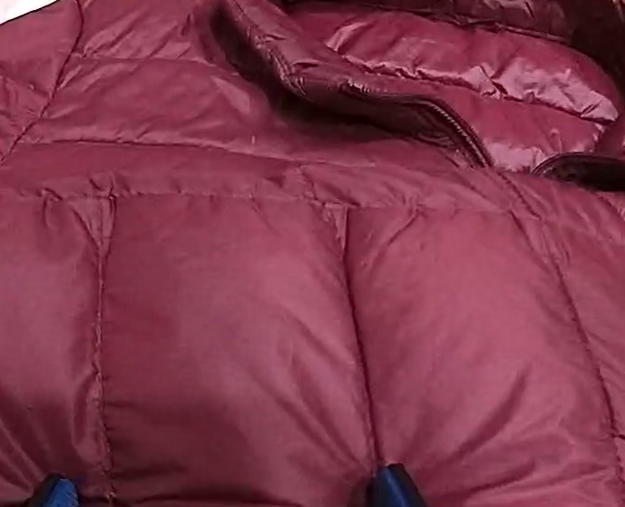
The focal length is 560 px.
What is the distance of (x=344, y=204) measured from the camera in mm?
160

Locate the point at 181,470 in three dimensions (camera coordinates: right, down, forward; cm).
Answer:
(-2.6, 4.5, 10.7)

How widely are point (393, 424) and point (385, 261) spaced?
0.152 feet

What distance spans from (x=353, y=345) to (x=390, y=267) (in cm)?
2.7

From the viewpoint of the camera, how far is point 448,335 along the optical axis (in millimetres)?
137

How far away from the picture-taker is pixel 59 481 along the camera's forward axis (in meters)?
0.092

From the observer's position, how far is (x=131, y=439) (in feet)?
0.357

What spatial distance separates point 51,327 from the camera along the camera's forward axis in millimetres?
117

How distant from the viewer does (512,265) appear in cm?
15.6

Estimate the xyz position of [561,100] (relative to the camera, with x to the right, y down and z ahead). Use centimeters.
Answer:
(12.6, -7.9, 25.4)

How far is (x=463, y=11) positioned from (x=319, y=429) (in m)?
0.244

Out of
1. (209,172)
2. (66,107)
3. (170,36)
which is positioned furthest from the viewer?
(170,36)

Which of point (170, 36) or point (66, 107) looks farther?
point (170, 36)

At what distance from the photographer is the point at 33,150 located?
0.583 feet

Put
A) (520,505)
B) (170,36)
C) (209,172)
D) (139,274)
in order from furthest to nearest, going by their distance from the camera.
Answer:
1. (170,36)
2. (209,172)
3. (139,274)
4. (520,505)

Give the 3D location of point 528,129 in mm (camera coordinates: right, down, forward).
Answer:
(98, -57, 234)

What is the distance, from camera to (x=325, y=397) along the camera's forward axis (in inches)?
4.80

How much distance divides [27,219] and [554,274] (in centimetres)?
14.9

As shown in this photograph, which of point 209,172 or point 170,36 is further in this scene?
point 170,36

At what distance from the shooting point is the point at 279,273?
14.2cm

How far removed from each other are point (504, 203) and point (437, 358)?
6.8cm

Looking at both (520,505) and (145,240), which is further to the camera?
(145,240)

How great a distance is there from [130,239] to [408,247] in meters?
0.075
